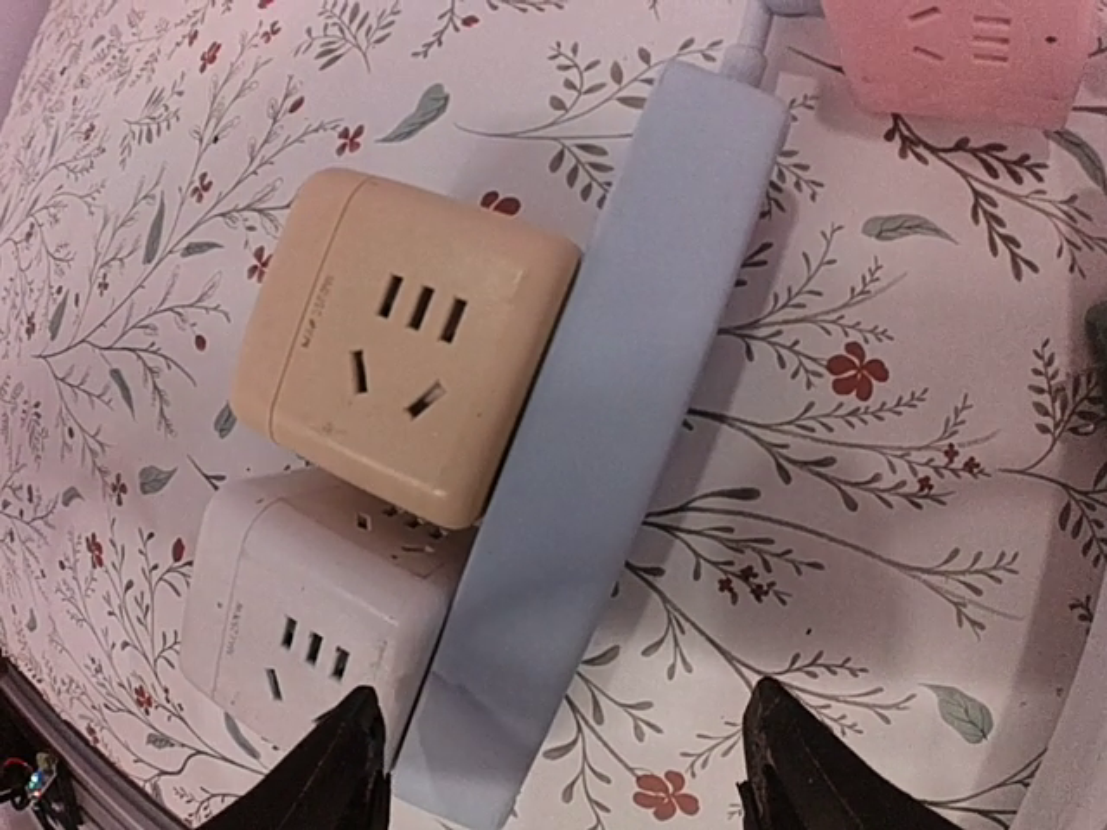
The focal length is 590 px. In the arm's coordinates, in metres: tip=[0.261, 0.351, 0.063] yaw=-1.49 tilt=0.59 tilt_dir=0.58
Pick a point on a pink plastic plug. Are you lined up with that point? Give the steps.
Pink plastic plug: at (1005, 61)
Where the gripper would land: (625, 632)
Error right in the image ≈ 0.100 m
Error up in the image ≈ 0.125 m
Image right, in the arm's axes = (cos(yaw), sin(yaw)) = (cos(-1.49), sin(-1.49)) = (0.081, -0.997)
Image up, in the arm's axes = (-sin(yaw), cos(yaw)) = (0.997, 0.081)
Move = error right × image right + error up × image up = 0.100 × (0.081, -0.997) + 0.125 × (0.997, 0.081) = (0.133, -0.090) m
Goal = tip + move = (0.261, 0.351) + (0.133, -0.090) = (0.394, 0.261) m
Length of the move = √(0.133² + (-0.090)²) = 0.161 m
Lined up (within 0.02 m)? 0.161 ≥ 0.02, so no
